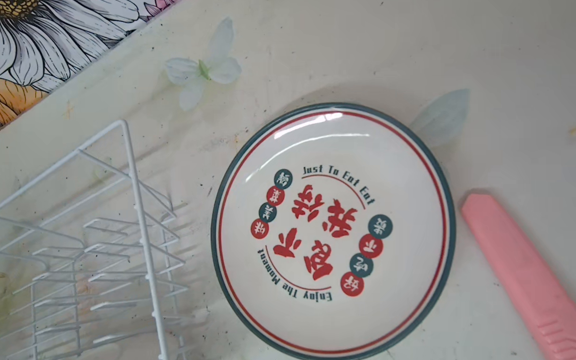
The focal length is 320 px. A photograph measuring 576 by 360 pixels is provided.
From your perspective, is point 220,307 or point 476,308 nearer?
point 476,308

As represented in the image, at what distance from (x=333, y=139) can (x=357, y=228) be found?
7.6 cm

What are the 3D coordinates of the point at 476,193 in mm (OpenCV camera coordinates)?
(140, 11, 261)

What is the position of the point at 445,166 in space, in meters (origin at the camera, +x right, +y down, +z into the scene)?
(0.123, -0.008, 0.273)

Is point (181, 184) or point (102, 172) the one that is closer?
point (181, 184)

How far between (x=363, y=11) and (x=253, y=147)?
0.16 metres

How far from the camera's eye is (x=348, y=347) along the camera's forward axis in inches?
9.36

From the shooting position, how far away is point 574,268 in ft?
0.76

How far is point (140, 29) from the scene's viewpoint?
447mm

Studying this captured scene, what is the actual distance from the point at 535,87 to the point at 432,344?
0.638 feet

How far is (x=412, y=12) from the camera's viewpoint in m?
0.32

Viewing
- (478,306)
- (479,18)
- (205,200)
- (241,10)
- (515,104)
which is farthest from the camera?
(241,10)

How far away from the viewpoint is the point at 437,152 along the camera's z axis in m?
0.28

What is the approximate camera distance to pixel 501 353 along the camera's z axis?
0.755 feet

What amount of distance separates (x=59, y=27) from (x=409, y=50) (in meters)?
0.46

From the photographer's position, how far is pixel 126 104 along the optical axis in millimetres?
422

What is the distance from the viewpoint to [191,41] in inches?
15.93
